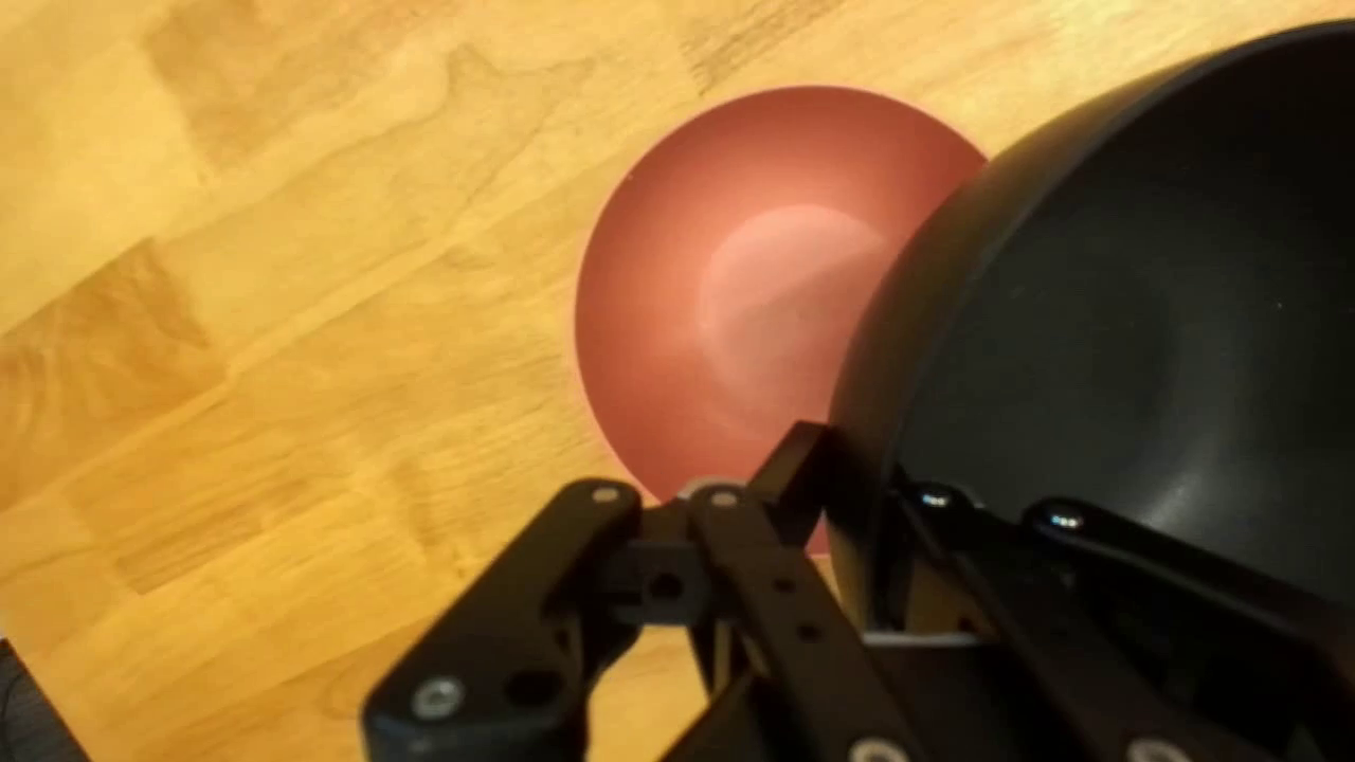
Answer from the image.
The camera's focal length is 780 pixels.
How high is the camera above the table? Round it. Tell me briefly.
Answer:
It's 14 inches up.
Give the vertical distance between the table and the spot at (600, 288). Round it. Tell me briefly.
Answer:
Its height is 2 inches.
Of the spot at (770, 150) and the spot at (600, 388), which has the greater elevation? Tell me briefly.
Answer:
It's the spot at (600, 388).
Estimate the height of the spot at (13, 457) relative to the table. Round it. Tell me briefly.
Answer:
Its height is 0 inches.
